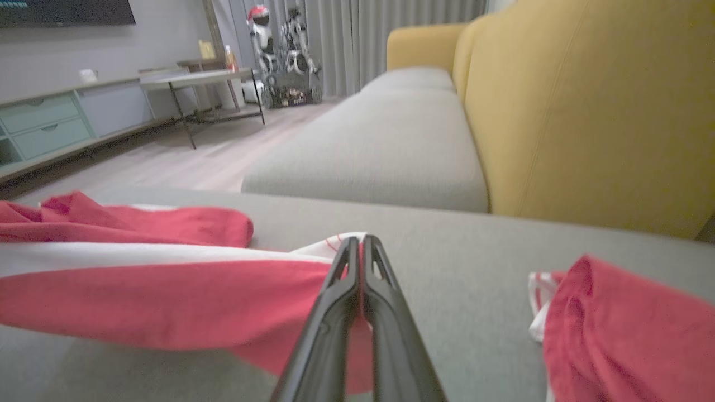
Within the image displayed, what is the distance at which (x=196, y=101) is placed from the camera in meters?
2.732

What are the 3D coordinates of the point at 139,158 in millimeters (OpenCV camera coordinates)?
(-1532, -457, 1893)

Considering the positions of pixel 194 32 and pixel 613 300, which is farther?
pixel 194 32

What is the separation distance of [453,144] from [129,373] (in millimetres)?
688

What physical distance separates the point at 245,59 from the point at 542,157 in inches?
158.80

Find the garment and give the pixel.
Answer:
(167, 301)

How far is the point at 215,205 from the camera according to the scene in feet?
1.413

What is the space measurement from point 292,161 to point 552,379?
599mm

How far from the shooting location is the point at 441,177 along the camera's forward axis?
54.6 cm

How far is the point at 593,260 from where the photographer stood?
17.5 cm

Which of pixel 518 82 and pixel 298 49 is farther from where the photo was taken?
pixel 298 49

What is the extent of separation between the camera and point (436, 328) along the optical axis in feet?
0.691

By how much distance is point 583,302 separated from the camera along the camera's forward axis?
0.171m

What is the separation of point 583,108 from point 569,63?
0.061 meters

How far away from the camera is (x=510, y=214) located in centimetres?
49.5

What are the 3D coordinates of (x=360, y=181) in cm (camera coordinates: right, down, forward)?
(0.5, -8.7, 56.8)

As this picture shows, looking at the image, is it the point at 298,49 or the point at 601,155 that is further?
the point at 298,49

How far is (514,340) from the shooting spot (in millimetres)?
198
